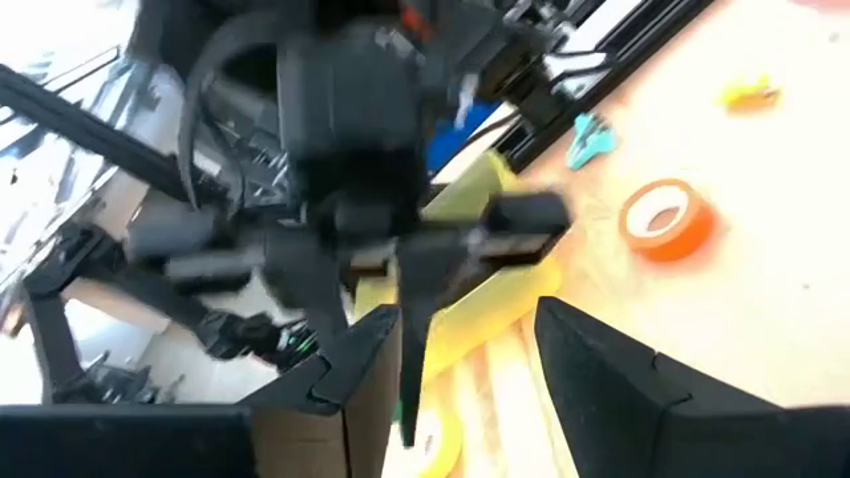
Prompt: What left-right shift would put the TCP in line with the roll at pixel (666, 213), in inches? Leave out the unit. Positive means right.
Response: 6.6

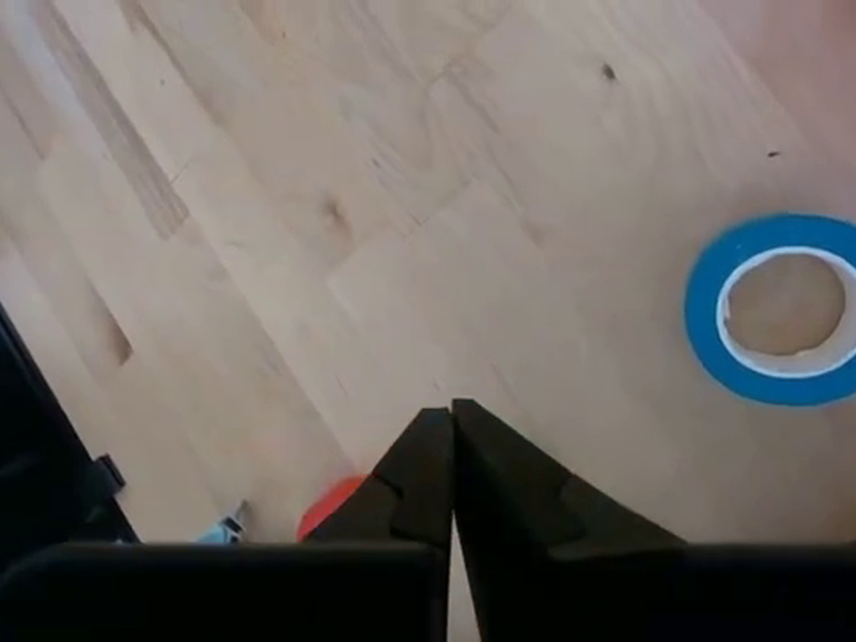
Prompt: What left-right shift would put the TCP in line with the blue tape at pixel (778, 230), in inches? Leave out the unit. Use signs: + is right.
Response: 4.4

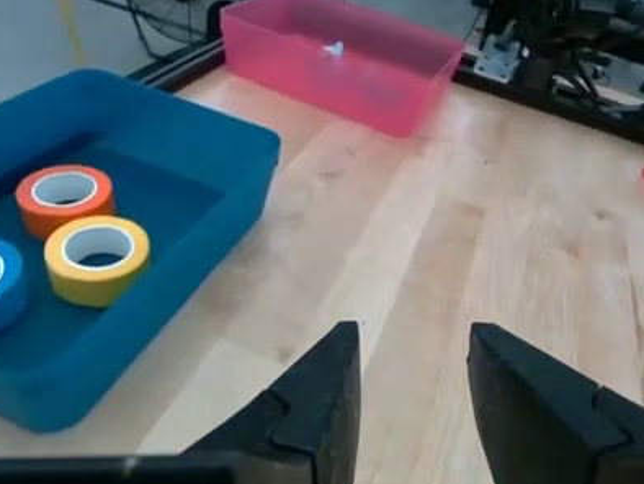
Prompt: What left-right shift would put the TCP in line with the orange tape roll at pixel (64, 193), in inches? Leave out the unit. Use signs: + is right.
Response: -8.9

